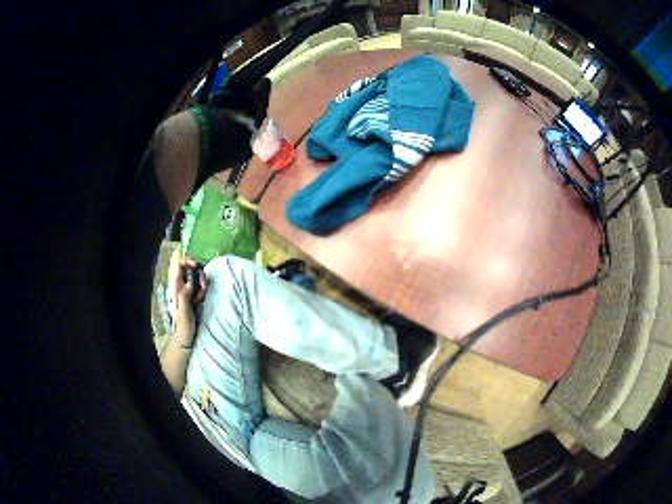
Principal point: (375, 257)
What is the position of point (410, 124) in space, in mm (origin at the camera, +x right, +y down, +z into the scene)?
(41, -158, 150)

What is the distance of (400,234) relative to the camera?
185 millimetres

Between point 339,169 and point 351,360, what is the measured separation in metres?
0.38

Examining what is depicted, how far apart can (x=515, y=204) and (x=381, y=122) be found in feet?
0.66

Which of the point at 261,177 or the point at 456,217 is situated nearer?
the point at 456,217

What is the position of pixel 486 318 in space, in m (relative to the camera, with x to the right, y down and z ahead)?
(0.128, 0.071, 0.153)

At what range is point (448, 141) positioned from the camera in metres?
0.17

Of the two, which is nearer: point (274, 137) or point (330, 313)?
point (274, 137)

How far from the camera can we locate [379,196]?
0.20 metres

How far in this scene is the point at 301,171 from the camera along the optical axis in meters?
0.23

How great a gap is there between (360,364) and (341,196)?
1.173 feet

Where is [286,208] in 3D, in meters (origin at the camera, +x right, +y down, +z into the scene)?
(-0.128, -0.070, 0.204)

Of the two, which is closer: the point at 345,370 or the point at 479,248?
the point at 479,248

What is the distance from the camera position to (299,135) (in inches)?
9.59

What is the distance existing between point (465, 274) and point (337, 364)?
1.091ft

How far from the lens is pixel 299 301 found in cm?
32.3

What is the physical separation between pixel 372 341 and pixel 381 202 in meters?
0.32

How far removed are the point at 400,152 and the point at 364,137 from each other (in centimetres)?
5.7

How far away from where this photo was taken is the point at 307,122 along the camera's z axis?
245mm

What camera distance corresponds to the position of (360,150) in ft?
0.60

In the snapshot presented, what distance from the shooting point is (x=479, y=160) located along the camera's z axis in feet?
0.56
